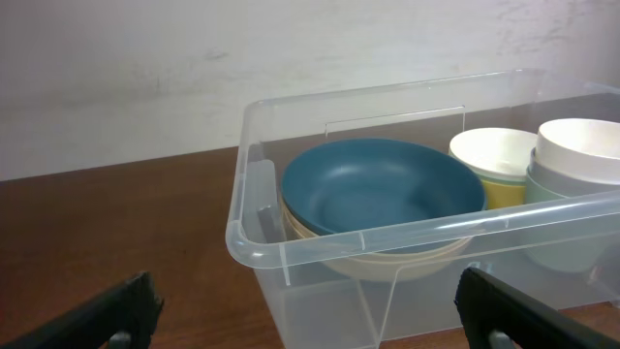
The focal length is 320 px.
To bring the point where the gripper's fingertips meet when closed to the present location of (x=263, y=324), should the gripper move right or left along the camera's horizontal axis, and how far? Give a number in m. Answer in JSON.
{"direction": "left", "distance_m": 0.040}

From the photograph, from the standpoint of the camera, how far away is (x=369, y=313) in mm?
218

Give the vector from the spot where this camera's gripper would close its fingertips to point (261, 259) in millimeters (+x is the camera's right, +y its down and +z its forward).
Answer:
(-25, 9, 66)

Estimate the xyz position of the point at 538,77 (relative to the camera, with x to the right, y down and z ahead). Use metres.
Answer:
(0.295, -0.127, 0.404)

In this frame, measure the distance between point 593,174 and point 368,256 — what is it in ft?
0.611

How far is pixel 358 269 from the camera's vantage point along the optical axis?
0.597 ft

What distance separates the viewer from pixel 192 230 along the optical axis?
397mm

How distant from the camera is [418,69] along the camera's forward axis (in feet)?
1.984

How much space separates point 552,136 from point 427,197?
13.7 cm

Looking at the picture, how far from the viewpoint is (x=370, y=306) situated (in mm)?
212

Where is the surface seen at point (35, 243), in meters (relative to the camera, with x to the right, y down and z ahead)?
(-0.354, 0.088, 0.399)

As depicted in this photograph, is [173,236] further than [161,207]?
No

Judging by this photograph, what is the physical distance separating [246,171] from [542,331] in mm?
204

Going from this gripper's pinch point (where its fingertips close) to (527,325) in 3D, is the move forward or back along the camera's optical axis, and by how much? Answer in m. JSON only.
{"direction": "back", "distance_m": 0.029}

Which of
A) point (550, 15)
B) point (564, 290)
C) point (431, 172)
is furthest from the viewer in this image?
point (550, 15)

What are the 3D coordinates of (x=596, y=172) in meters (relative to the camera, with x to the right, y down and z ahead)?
(0.207, -0.002, 0.226)

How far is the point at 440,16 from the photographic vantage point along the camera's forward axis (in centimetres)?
56.4

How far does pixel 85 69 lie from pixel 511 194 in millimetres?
638

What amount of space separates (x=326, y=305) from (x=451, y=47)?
572 mm

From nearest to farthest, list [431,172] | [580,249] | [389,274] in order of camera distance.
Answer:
1. [389,274]
2. [580,249]
3. [431,172]

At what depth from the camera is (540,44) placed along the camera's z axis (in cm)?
62.0

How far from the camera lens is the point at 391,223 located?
33.7 centimetres

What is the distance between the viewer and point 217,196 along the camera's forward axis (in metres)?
0.463

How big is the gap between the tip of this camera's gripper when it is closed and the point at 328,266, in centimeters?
8.3

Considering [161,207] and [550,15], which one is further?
[550,15]

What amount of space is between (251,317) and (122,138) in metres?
0.455

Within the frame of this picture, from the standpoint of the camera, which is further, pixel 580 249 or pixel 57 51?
pixel 57 51
